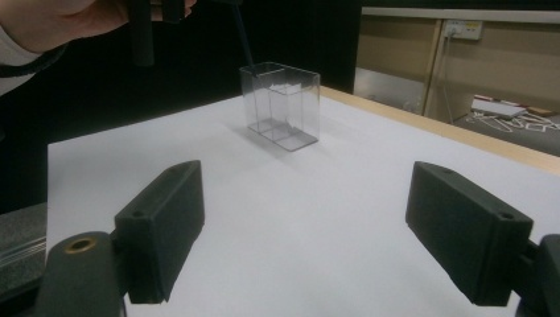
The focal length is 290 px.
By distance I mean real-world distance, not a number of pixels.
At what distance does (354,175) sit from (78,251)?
0.327 meters

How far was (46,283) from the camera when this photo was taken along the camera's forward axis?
0.169 feet

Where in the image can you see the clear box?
(284, 107)

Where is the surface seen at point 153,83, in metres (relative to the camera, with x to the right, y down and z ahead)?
(-0.441, -0.268, 1.008)

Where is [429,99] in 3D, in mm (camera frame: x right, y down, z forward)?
(875, -347, 1652)

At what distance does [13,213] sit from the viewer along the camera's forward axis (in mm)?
1445

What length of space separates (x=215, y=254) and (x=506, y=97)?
1.617 metres

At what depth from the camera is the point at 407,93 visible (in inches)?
90.86

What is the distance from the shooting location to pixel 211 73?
1059 millimetres

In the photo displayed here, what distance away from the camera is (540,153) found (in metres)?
0.400

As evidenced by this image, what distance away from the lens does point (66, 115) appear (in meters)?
1.012

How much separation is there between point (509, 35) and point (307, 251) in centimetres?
153.6

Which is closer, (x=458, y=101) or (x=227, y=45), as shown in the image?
(x=227, y=45)

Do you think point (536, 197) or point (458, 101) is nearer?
point (536, 197)

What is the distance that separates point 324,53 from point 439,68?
0.745 metres

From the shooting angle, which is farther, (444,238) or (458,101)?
(458,101)

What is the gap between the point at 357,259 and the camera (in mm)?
249

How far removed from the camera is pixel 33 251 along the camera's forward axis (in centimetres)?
123.9
